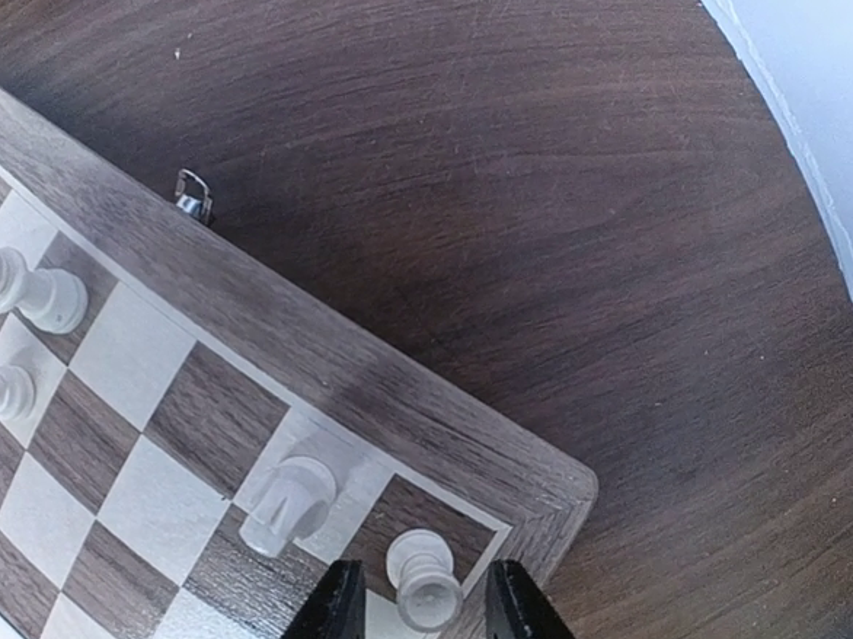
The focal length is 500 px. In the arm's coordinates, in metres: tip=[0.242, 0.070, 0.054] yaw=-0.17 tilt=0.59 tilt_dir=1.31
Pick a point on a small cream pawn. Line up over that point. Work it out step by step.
Small cream pawn: pixel (5, 392)
Where the gripper would land: (425, 586)
Offset right in the image ≈ -0.114 m
Offset up in the image ≈ 0.039 m
Image right, in the arm's axes = (cos(yaw), sin(yaw)) = (cos(-0.17), sin(-0.17)) = (0.986, -0.169)
Image up, in the arm's axes = (-sin(yaw), cos(yaw)) = (0.169, 0.986)
Move = offset right × image right + offset up × image up = -0.114 × (0.986, -0.169) + 0.039 × (0.169, 0.986) = (-0.106, 0.058) m
Goal = tip + move = (0.242, 0.070) + (-0.106, 0.058) = (0.136, 0.128) m
Length of the move = √((-0.106)² + 0.058²) = 0.121 m
Lined up before the move (within 0.02 m)? 0.121 ≥ 0.02, so no
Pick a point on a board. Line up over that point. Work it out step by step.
Board: pixel (98, 558)
Where the gripper would land: (425, 586)
Offset right in the image ≈ -0.090 m
Offset up in the image ≈ -0.006 m, ignoring height (the point only appears above the landing spot because of the viewpoint)
Image right, in the arm's axes = (cos(yaw), sin(yaw)) = (cos(-0.17), sin(-0.17)) = (0.986, -0.169)
Image up, in the arm's axes = (-sin(yaw), cos(yaw)) = (0.169, 0.986)
Move = offset right × image right + offset up × image up = -0.090 × (0.986, -0.169) + (-0.006) × (0.169, 0.986) = (-0.090, 0.009) m
Goal = tip + move = (0.242, 0.070) + (-0.090, 0.009) = (0.152, 0.079) m
Length of the move = √((-0.090)² + 0.009²) = 0.090 m
Lined up before the move (within 0.02 m)? 0.090 ≥ 0.02, so no
